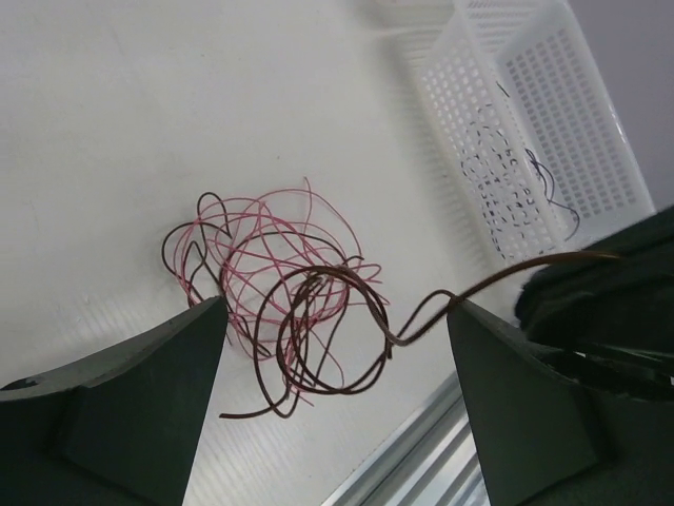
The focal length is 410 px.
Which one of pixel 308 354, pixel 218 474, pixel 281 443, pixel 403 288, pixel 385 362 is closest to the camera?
pixel 218 474

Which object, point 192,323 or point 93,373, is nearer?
point 93,373

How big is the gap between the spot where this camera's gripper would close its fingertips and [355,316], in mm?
222

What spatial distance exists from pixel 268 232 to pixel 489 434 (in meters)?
0.258

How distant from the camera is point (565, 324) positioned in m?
0.085

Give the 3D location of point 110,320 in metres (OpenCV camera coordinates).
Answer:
(-0.139, 0.037, 0.265)

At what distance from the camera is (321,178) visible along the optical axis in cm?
37.9

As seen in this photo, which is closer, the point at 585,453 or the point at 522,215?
the point at 585,453

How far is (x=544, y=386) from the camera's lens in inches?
3.05

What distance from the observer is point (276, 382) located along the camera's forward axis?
31.5 centimetres

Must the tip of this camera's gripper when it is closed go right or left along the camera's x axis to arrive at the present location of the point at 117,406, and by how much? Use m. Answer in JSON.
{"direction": "left", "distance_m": 0.038}

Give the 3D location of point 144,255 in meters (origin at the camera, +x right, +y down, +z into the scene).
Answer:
(-0.125, -0.005, 0.284)

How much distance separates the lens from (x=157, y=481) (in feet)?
0.315

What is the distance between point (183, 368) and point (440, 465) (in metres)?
0.351

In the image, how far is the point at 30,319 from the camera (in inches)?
9.56

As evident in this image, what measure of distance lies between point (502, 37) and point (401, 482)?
1.820ft

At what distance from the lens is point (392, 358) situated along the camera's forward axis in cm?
37.8

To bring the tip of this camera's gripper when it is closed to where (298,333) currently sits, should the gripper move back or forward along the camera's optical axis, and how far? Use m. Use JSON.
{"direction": "forward", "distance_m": 0.175}

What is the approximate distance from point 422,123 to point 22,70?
1.227ft

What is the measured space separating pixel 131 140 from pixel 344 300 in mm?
208

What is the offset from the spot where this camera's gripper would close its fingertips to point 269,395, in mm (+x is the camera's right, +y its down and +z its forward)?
(-41, 82, 159)

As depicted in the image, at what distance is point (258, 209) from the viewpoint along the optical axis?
1.110 feet

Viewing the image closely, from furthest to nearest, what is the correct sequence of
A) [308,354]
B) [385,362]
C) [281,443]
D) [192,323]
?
[385,362], [308,354], [281,443], [192,323]

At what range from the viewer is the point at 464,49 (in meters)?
0.393

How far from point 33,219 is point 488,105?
391mm

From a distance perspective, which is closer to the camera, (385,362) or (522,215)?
(385,362)

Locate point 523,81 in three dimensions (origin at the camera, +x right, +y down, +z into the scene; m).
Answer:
(0.285, -0.261, 0.578)
